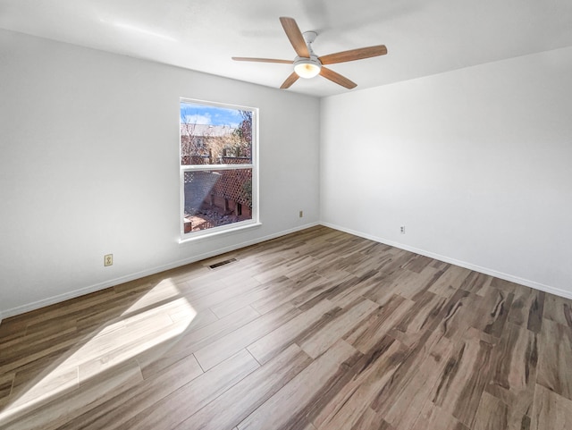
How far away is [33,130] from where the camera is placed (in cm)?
223

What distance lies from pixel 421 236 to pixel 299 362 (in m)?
2.70

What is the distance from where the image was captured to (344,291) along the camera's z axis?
268 centimetres

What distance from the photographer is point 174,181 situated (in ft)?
10.2

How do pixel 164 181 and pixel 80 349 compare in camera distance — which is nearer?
pixel 80 349

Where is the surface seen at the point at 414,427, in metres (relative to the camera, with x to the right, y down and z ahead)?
(0.67, 1.11, 1.36)

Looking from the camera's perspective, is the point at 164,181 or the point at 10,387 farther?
the point at 164,181

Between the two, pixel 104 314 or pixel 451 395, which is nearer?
pixel 451 395

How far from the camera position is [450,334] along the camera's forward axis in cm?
207

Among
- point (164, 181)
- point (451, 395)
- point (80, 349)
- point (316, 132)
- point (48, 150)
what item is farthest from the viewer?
point (316, 132)

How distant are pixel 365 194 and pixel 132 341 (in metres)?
3.60

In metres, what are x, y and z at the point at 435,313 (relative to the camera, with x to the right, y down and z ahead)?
(1.34, 0.88, 2.34)

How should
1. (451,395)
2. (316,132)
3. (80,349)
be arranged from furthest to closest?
(316,132), (80,349), (451,395)

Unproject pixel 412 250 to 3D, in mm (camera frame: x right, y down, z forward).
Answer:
(1815, 513, 3750)

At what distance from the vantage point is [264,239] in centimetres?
418

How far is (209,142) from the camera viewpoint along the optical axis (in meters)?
3.44

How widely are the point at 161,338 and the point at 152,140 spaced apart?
204cm

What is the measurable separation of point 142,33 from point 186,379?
2663 millimetres

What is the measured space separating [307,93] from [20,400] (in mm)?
4553

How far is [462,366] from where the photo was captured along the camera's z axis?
1.76 metres

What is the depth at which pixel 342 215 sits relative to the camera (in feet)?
15.3

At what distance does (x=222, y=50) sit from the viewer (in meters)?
2.50

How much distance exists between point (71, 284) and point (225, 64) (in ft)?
9.07
